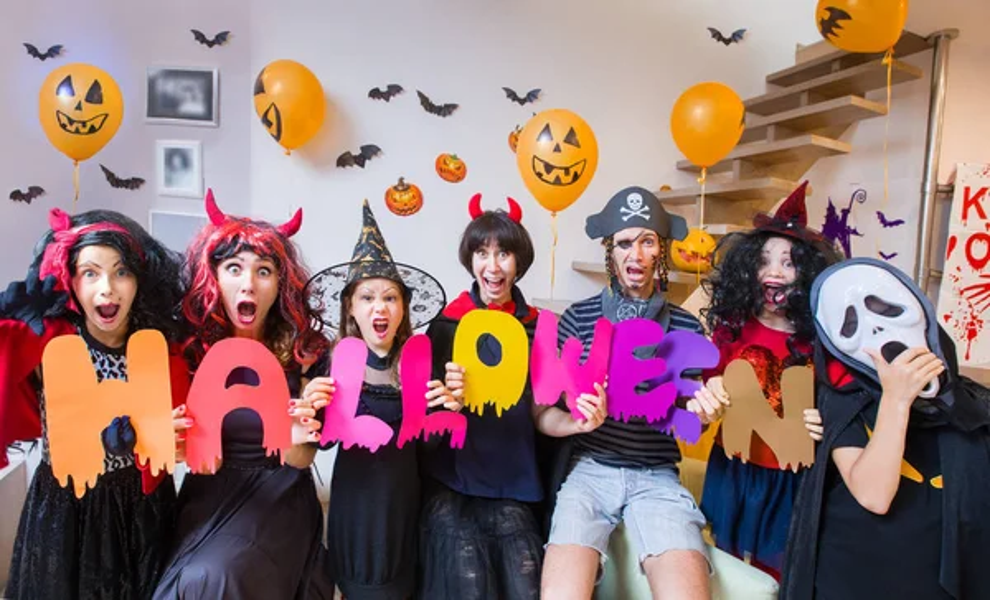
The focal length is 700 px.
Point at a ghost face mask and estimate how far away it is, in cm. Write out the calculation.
Pixel: (872, 315)
Endpoints: (822, 276), (938, 381)
Span in pixels = √((938 - 822)² + (381 - 276)²) = 156 px
Real span ≈ 26.1 cm
Depth = focal length × real span / span in pixels = 700 × 26.1 / 156 = 117.1 cm
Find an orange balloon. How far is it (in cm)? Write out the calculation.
Pixel: (556, 157)
Endpoints: (555, 211), (556, 109)
Span in pixels = √((556 - 555)² + (211 - 109)²) = 102 px
Real span ≈ 32.6 cm
Depth = focal length × real span / span in pixels = 700 × 32.6 / 102 = 223.7 cm
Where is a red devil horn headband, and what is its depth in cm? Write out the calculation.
Pixel: (221, 218)
Endpoints: (207, 208), (301, 226)
Span in pixels = √((301 - 207)² + (226 - 208)²) = 96 px
Real span ≈ 20.0 cm
Depth = focal length × real span / span in pixels = 700 × 20.0 / 96 = 145.8 cm
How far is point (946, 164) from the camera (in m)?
2.908
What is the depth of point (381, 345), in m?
1.393
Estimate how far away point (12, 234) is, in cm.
257.2
